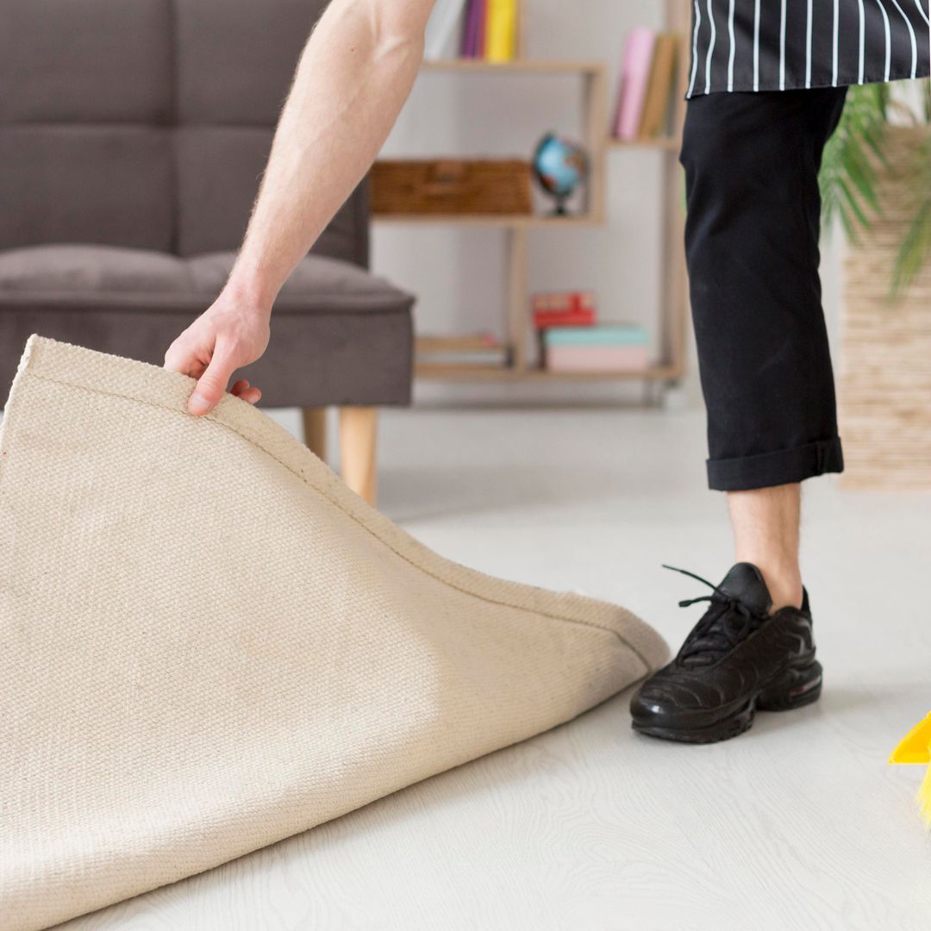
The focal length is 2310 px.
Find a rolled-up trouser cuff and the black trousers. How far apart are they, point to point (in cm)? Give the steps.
Rolled-up trouser cuff: pixel (775, 467), depth ≈ 266.7 cm
Black trousers: pixel (786, 289), depth ≈ 268.2 cm
Gap across the image ≈ 20.9 cm
Depth gap = 268.2 − 266.7 = 1.5 cm
Distance = √(gap across the image² + depth gap²) = √(20.9² + 1.5²) = 21.0 cm
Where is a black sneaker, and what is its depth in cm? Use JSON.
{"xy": [732, 665], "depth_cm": 259.0}
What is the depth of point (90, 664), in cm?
222.3
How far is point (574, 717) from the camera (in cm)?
263.3
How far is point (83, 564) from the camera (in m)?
2.24
